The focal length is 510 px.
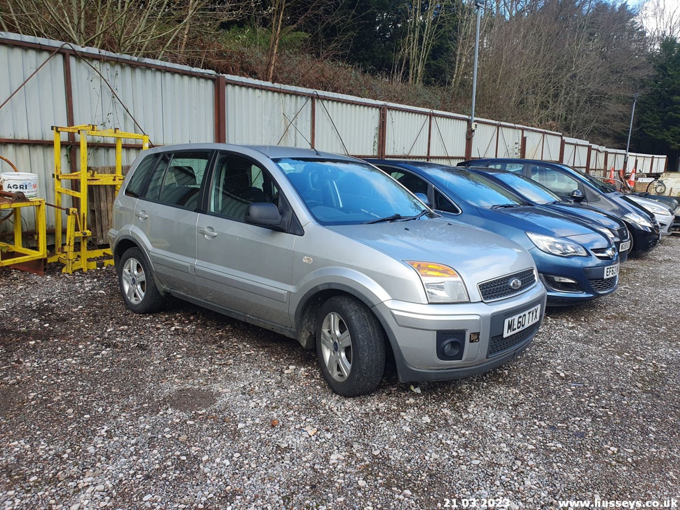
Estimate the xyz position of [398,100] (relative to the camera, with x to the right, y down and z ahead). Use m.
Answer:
(2.19, -5.77, 19.08)

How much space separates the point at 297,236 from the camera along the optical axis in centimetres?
350

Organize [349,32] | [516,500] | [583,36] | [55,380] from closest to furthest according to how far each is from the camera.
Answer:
[516,500] → [55,380] → [349,32] → [583,36]

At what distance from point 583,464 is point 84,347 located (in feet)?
11.8

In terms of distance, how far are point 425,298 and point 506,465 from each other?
0.98m

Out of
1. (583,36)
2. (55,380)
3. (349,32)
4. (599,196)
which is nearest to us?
(55,380)

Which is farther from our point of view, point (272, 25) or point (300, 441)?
point (272, 25)

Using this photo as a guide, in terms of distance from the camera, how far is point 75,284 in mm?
5781

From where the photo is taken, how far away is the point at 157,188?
15.4ft

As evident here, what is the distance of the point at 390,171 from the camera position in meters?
6.43

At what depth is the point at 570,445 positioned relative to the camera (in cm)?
290

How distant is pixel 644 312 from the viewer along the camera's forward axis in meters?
5.61

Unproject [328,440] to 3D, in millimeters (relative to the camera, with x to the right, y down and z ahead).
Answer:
(-63, 1043, 2879)

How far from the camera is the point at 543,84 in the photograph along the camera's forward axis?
31.3m

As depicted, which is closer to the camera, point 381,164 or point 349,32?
point 381,164

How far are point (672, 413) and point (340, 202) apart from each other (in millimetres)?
2653

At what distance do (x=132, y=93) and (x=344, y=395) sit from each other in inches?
241

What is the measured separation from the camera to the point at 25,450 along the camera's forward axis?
8.85ft

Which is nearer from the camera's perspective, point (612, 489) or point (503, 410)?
point (612, 489)

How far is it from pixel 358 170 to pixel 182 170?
1553 millimetres

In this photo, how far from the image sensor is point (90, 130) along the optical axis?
6039 mm

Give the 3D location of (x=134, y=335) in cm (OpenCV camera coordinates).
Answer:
(-176, 69, 436)

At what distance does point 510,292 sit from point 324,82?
509 inches
